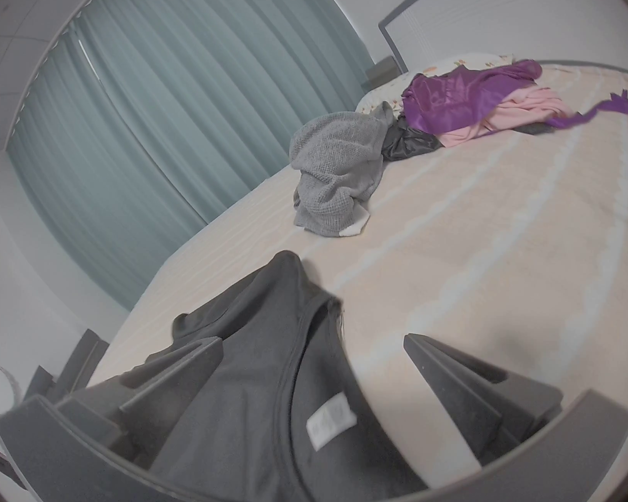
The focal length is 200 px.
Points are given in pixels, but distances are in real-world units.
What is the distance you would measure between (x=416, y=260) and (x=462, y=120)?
0.789 ft

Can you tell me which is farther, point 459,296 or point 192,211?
point 192,211

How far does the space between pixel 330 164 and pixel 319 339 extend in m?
0.196

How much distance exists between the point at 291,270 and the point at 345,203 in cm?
9.0

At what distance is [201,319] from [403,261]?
0.807 ft

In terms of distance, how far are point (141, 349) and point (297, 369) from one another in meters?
0.448

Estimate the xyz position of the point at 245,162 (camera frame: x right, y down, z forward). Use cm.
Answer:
(-46.9, -60.2, 123.9)

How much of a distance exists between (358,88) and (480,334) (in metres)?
1.667

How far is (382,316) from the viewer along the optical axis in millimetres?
135

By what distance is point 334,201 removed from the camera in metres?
0.209

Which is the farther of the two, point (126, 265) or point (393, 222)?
point (126, 265)

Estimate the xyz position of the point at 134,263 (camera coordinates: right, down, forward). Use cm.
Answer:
(-165.1, 13.7, 143.1)

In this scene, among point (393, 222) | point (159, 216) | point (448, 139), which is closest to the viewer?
point (393, 222)

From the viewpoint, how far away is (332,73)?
108.8 centimetres

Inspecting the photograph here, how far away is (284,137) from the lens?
121.1cm

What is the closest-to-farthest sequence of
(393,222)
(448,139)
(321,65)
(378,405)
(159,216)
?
(378,405), (393,222), (448,139), (321,65), (159,216)

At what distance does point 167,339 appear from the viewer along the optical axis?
0.954 feet

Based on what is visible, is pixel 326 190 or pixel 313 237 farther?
pixel 313 237

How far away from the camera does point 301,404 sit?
0.371 ft

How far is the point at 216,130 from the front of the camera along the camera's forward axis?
109.8 centimetres

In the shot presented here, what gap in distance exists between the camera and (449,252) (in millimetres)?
138

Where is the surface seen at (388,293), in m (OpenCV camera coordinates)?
(0.057, 0.033, 0.147)

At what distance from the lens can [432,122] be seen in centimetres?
24.0
